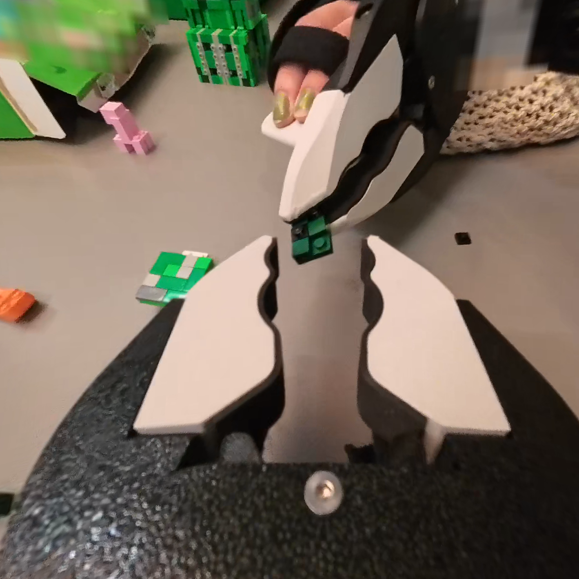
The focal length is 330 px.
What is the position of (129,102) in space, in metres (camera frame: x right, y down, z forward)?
(-0.166, -0.200, 0.350)

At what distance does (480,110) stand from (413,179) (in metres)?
0.116

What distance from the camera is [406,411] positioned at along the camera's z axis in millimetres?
66

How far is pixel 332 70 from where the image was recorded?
0.451 feet

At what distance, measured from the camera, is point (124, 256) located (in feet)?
0.748

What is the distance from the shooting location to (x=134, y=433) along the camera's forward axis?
6.6 cm

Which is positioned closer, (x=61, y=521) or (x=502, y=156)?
(x=61, y=521)

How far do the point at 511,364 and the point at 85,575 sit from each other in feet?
0.270

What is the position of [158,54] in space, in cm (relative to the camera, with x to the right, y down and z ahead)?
(-16.7, -30.4, 41.8)

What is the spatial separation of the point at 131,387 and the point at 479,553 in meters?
0.067

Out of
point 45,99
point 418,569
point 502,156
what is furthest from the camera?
point 45,99

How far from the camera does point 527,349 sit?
16.2 cm

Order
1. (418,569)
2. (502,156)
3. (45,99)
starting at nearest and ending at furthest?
(418,569), (502,156), (45,99)

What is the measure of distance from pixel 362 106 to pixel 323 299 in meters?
0.104

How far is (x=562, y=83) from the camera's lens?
0.219 metres

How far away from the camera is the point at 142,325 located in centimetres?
19.6

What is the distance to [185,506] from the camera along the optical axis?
0.171ft

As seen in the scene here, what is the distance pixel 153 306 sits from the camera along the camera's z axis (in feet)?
0.667

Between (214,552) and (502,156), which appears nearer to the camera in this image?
(214,552)

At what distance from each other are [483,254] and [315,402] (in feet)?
0.456

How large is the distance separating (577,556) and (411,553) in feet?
0.080

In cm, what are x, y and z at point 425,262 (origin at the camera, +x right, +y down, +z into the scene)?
(8.7, -1.8, 19.9)
